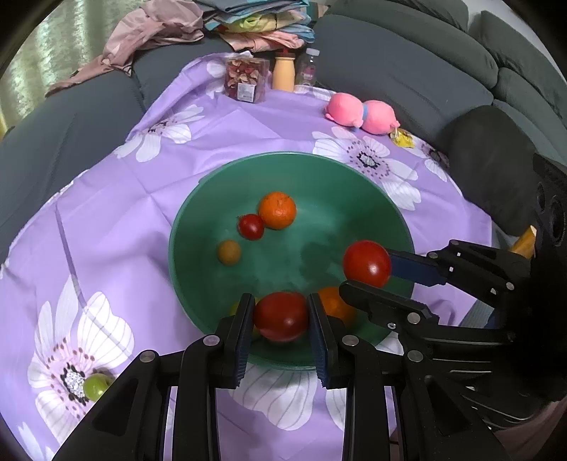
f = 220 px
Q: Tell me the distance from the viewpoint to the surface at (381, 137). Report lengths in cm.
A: The surface at (381, 137) sits about 46.8 cm away.
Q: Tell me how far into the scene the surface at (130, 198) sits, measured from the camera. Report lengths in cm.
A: Looks like 26.4 cm.
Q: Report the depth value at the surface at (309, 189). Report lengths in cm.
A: Depth: 24.8 cm.
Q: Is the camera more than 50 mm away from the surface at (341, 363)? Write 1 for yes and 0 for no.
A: 1
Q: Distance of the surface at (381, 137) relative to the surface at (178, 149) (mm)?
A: ~467 mm
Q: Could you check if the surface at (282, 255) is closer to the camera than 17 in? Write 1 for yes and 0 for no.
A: 1
